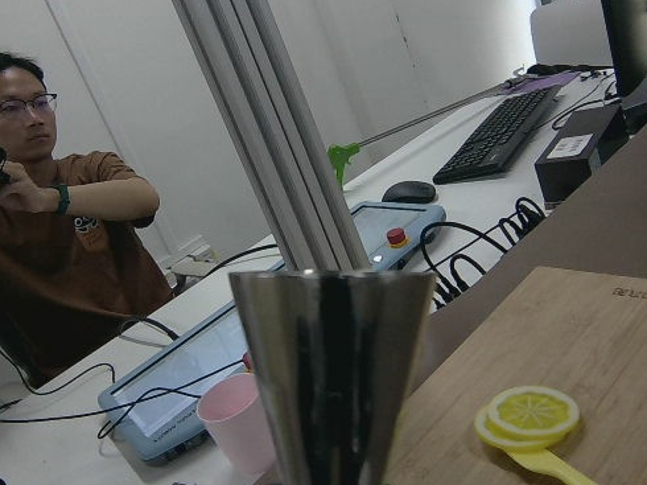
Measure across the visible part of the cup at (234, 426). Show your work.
Real size: about 10.0 cm
Edges: (222, 381), (247, 474)
Apparent size = sqrt((247 - 222)^2 + (474 - 381)^2) = 96 px
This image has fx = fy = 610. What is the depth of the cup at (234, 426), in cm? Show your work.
Distance from the camera = focal length * real size / apparent size = 610 * 10.0 / 96 = 63.5 cm
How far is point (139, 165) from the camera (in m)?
2.47
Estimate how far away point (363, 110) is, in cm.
267.4
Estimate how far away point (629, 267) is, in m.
0.57
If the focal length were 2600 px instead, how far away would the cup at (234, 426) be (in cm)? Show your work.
Distance from the camera = focal length * real size / apparent size = 2600 * 10.0 / 96 = 270.8 cm
